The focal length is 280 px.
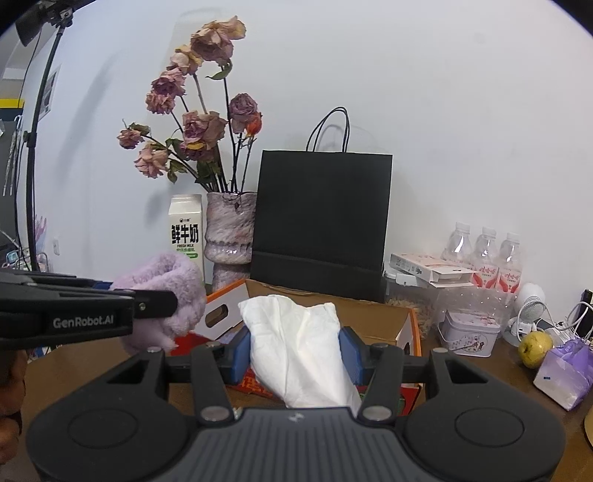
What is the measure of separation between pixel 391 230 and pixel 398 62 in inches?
15.31

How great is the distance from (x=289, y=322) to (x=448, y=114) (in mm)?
566

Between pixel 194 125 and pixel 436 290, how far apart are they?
518 mm

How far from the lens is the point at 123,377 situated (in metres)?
0.068

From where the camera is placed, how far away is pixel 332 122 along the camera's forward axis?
0.540 meters

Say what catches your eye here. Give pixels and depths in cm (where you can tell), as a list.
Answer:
- yellow-green fruit (534, 343)
- white tissue pack (297, 341): 13.2 cm
- small tin (469, 334): 40.8 cm
- purple packet (565, 367)

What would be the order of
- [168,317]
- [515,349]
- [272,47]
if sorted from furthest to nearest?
[272,47]
[515,349]
[168,317]

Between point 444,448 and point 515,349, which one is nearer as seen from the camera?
point 444,448

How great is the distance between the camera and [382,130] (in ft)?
1.670

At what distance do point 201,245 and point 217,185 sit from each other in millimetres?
130

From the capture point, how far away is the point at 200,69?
599mm

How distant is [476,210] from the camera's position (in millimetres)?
479

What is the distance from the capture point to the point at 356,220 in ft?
1.508

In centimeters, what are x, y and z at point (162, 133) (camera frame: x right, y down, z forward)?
(-41.1, -40.7, 69.4)

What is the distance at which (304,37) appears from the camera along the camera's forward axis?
0.501 metres

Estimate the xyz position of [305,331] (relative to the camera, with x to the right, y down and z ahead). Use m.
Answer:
(0.004, 0.033, 0.138)

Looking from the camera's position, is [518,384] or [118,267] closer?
[518,384]

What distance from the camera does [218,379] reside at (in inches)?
2.83
